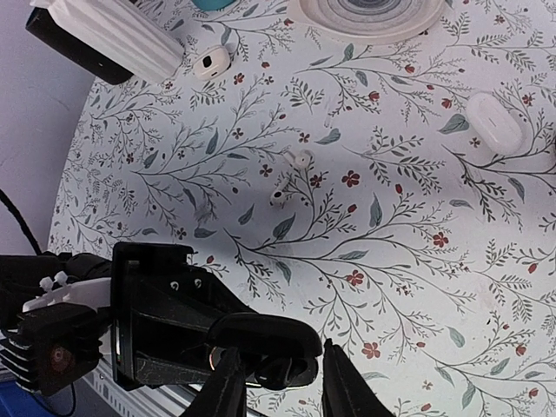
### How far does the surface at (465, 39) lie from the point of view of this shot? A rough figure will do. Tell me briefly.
25 centimetres from the camera.

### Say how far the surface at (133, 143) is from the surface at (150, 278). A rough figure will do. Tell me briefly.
Estimated: 33 centimetres.

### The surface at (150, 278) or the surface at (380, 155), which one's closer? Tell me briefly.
That's the surface at (150, 278).

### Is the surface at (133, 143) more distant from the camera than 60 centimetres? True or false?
false

